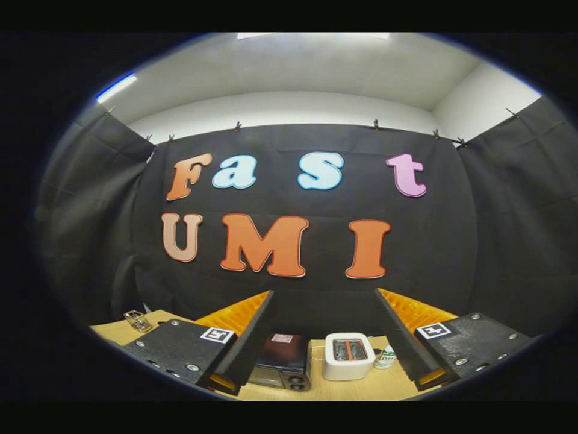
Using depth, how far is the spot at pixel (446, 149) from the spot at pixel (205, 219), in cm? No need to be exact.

130 centimeters.

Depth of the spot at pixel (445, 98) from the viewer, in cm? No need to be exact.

117 centimeters.

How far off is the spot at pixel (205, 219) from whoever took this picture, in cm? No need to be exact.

87 centimeters.

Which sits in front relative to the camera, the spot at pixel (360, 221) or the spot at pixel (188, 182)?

The spot at pixel (360, 221).

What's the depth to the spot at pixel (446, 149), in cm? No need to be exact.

74 centimeters.

